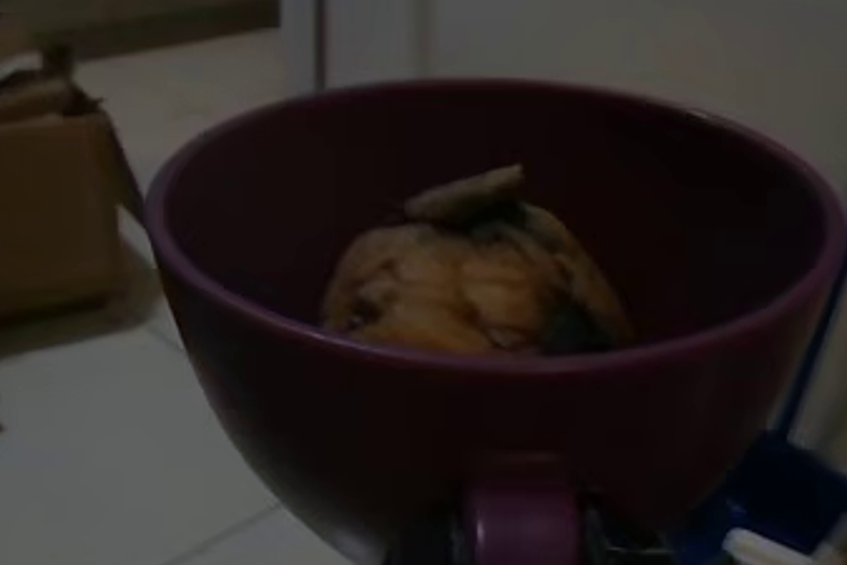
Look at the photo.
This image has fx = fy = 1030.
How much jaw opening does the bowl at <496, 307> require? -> A grasp on the bowl at <496, 307> requires a jaw opening of about 8.3 cm.
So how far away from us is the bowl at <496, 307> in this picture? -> The z-distance from the camera to the bowl at <496, 307> is 13.7 cm.
